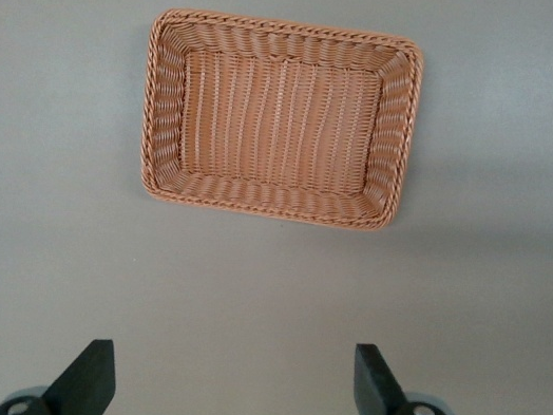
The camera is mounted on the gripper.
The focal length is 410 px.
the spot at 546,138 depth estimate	58.2 centimetres
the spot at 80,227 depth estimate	62.5 centimetres
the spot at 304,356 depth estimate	65.3 centimetres
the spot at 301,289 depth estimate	63.2 centimetres
